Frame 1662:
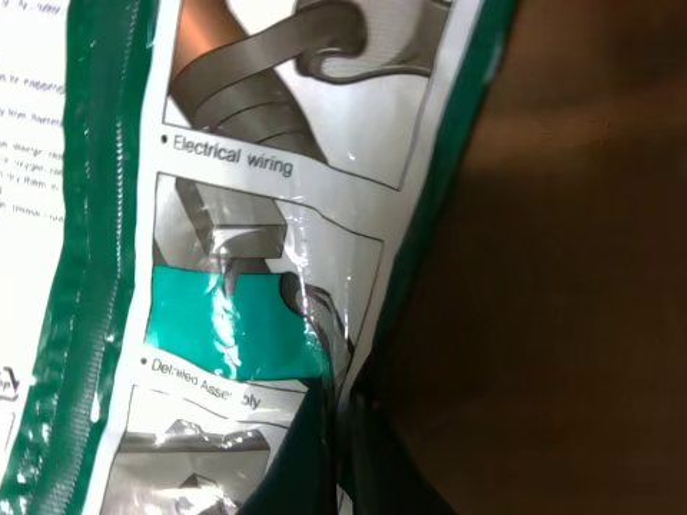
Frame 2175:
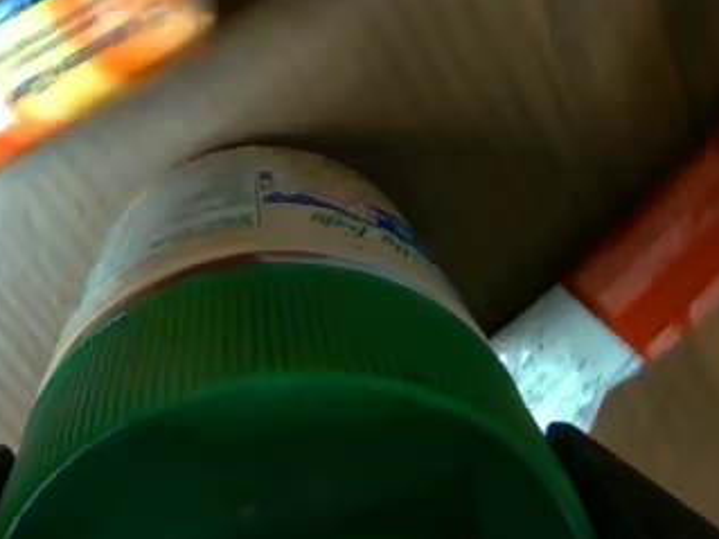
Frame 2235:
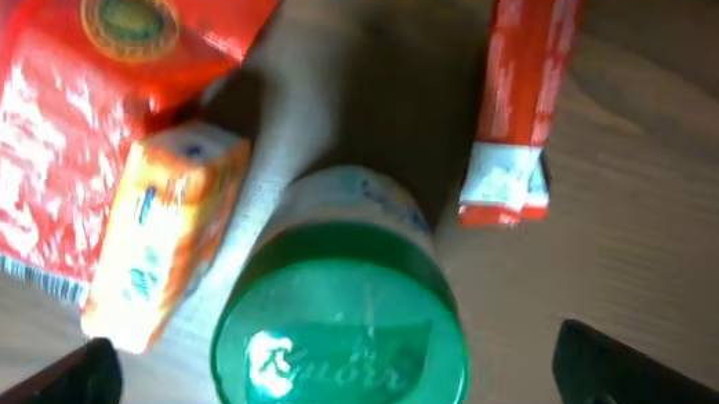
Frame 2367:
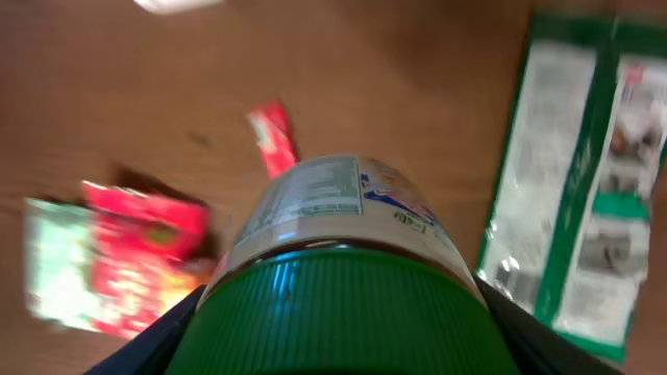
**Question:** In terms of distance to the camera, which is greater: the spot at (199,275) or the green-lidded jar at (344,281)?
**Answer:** the spot at (199,275)

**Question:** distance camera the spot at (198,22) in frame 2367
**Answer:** 13.2 in

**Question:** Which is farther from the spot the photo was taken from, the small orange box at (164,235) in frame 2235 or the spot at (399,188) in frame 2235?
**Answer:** the spot at (399,188) in frame 2235

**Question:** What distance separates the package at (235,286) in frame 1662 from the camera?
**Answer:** 3.6 in

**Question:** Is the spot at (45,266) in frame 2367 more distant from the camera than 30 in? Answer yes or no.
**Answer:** no

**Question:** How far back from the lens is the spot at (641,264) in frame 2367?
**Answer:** 11.7 in

